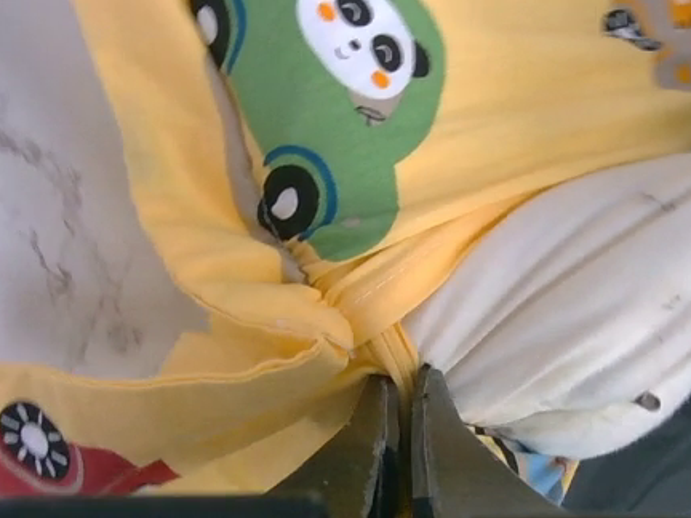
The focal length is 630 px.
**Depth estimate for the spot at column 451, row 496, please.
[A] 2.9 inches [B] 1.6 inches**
[A]

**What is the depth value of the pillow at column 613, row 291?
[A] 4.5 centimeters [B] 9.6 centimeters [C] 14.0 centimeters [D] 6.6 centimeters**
[C]

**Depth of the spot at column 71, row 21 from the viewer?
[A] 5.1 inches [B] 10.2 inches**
[B]

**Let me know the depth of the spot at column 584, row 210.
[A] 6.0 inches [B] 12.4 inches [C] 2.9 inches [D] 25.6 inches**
[A]

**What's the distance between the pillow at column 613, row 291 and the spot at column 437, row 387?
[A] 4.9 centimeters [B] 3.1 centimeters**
[A]

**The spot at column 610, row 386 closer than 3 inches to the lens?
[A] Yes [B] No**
[B]

